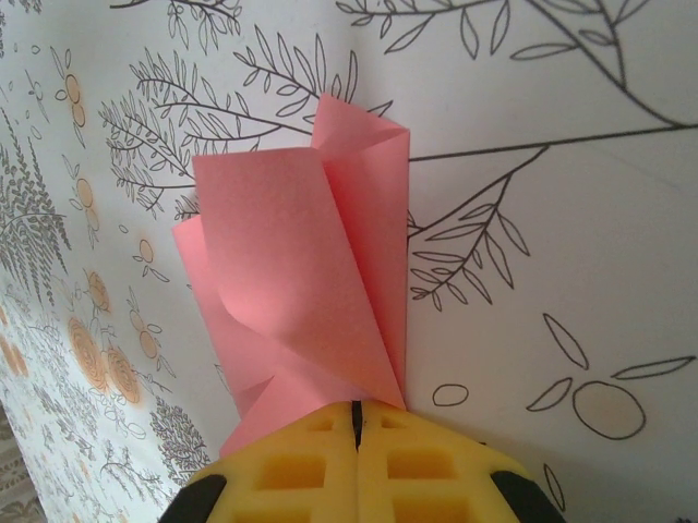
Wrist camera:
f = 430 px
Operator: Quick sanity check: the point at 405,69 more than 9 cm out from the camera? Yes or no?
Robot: No
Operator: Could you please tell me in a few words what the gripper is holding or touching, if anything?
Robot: A folded piece of pink paper
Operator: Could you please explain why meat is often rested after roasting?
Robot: Resting lets the juices settle back through the meat, so it stays moister when carved.
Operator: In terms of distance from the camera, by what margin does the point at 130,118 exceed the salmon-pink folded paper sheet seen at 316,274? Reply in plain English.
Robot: Looks like 4.1 cm.
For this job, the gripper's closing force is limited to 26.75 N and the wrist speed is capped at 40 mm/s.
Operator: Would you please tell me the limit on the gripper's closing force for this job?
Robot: The gripper's closing force is limited to 26.75 N.
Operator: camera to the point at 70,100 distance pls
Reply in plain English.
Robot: 14.3 cm or so.
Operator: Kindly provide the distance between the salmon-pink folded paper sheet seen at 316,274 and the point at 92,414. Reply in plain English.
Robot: It comes to 23.3 cm.
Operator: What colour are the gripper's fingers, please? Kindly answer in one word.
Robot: Yellow
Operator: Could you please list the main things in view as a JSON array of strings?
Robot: ["folded pink paper", "yellow gripper fingers", "white surface with a plant-patterned print"]
